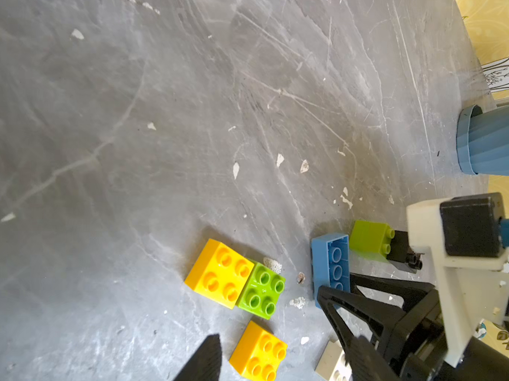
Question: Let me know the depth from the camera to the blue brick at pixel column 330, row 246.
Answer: 22.9 cm.

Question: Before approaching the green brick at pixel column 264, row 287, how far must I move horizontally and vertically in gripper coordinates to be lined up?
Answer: Left 1.3 cm / down 4.3 cm.

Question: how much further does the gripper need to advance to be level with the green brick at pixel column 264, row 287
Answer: 7.7 cm.

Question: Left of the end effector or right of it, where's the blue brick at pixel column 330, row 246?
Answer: Right.

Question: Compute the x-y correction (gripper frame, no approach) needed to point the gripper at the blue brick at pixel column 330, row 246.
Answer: Right 4.5 cm / down 4.4 cm.

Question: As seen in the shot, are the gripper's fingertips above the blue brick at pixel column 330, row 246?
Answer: No.

